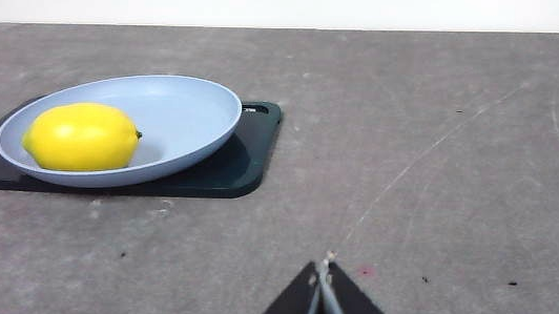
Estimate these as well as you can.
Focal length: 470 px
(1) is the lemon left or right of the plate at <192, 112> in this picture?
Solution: left
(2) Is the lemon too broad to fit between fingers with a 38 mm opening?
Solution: yes
